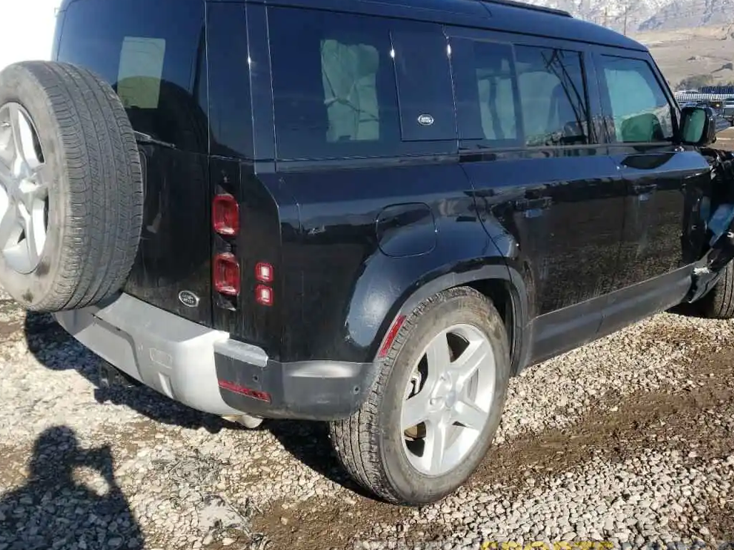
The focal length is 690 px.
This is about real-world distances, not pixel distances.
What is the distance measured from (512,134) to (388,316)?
1.21 m

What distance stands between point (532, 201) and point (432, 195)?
2.19ft

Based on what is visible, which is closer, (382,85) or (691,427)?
(382,85)

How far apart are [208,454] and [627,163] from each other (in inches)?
105

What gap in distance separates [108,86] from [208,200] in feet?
2.11

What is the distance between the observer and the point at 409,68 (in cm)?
276

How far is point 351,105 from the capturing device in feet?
8.44

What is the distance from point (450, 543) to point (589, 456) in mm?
1010

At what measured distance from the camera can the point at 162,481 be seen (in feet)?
9.95

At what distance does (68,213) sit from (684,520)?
8.83 ft

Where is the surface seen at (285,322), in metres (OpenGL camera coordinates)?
(-0.28, -0.16, -2.36)

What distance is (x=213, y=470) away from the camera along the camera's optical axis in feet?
10.3

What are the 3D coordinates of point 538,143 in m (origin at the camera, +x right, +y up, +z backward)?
(0.83, 0.64, -3.31)

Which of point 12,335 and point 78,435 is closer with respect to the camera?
point 78,435

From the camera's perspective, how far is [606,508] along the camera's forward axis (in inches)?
116

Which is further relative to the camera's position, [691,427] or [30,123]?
[691,427]

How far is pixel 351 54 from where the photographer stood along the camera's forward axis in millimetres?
2592

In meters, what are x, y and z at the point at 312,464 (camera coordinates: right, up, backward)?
(-0.25, -0.88, -3.23)

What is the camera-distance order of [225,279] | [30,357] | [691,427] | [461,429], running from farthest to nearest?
[30,357], [691,427], [461,429], [225,279]

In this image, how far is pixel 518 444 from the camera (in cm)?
347

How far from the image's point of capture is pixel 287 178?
233 centimetres

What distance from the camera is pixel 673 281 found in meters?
4.34

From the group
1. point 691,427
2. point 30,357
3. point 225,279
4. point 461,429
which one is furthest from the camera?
point 30,357
